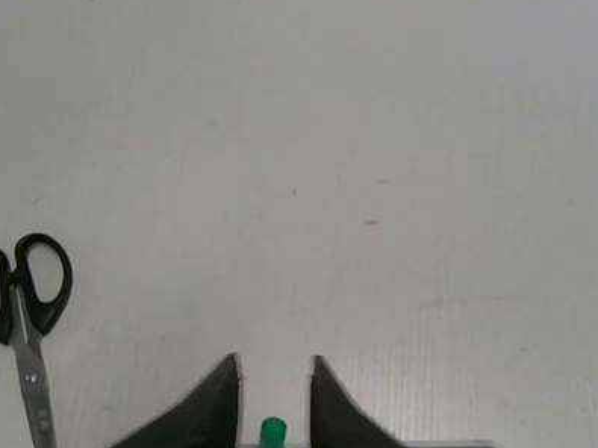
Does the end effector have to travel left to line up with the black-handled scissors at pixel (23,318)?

yes

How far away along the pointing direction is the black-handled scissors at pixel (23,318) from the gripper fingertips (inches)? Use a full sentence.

Moving straight along its axis, the tool tip reaches the level of the black-handled scissors at pixel (23,318) after 4.9 inches.

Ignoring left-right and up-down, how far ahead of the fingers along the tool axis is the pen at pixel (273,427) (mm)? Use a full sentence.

The approach depth from the fingertips to the pen at pixel (273,427) is about 20 millimetres.

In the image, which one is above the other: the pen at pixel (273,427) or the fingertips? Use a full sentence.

The fingertips appear above the pen at pixel (273,427) in the image.

